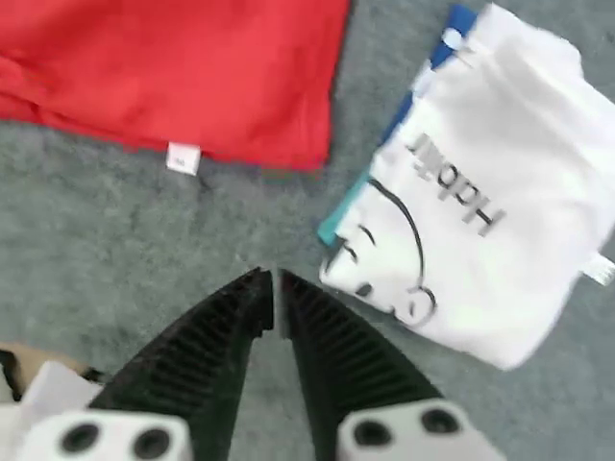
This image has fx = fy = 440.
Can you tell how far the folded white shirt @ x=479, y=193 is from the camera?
9.7 inches
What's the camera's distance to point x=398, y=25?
10.4 inches
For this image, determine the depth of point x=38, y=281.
9.4 inches
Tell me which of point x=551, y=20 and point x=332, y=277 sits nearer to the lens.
Point x=332, y=277
